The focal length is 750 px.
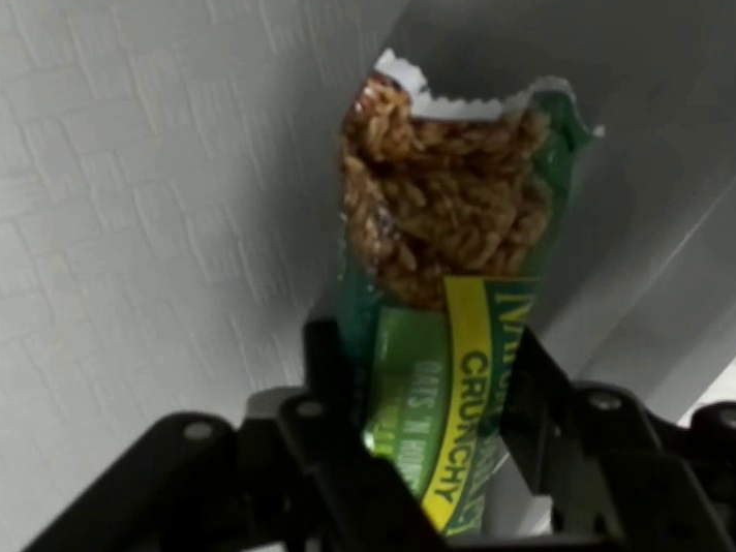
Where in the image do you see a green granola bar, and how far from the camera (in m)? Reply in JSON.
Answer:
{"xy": [435, 219], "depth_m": 0.136}

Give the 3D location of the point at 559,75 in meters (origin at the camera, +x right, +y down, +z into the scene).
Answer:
(0.038, -0.040, 0.158)

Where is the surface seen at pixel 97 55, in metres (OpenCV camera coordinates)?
(-0.048, -0.040, 0.131)

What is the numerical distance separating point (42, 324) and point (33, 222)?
0.02m

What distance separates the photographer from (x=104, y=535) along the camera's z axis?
92 mm

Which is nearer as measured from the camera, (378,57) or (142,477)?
(142,477)

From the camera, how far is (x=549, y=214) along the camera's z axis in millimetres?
140

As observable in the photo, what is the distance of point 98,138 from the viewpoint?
0.14 meters

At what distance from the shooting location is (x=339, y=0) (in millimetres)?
139

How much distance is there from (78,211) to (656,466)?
0.11 metres

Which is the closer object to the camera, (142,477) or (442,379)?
(142,477)

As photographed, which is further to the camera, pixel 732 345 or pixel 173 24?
pixel 732 345

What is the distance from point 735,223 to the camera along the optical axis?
0.18m

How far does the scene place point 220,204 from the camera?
150 mm

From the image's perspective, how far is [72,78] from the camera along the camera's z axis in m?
0.13

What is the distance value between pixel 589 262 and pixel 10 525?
0.15 metres

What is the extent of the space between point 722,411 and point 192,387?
10.4 cm

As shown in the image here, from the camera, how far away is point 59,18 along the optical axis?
12.6 cm
